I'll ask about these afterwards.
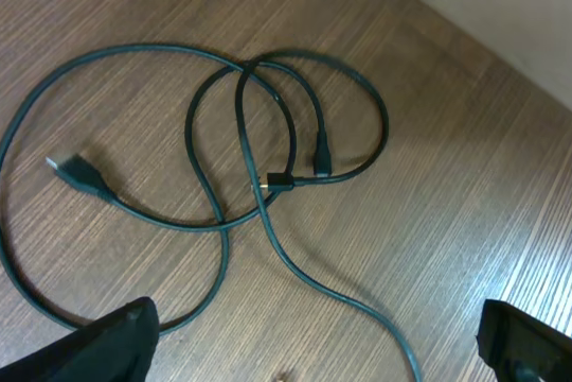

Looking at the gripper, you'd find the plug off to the left in this shot.
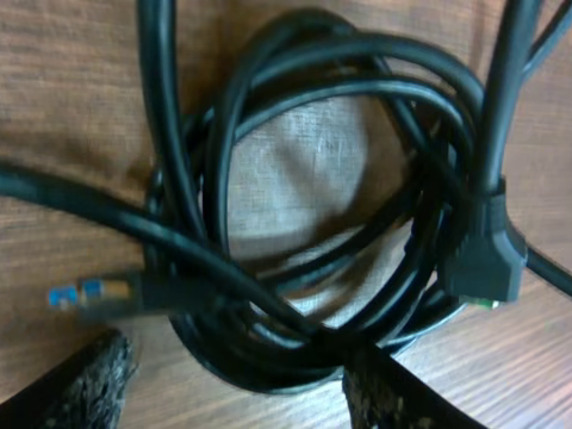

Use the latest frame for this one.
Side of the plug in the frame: right.
